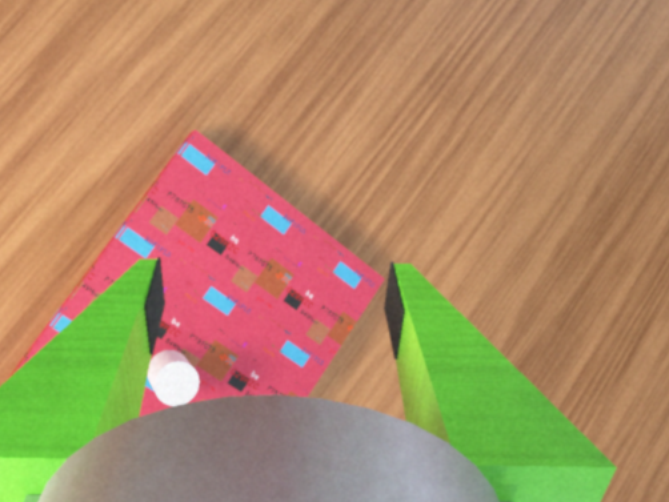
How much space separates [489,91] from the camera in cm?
45.8

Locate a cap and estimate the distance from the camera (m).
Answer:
[172,377], 0.337 m

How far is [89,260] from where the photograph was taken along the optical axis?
35.7 centimetres

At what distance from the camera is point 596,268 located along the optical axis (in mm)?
507

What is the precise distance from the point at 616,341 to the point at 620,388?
37mm

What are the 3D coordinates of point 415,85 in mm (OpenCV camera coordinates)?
(54, -111, 434)

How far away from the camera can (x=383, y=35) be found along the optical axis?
16.60 inches

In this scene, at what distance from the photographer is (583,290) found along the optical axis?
0.503 m

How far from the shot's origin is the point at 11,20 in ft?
1.089

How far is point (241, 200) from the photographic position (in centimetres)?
37.5

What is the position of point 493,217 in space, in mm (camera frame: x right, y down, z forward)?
(112, -24, 466)

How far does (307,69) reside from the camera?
1.319ft
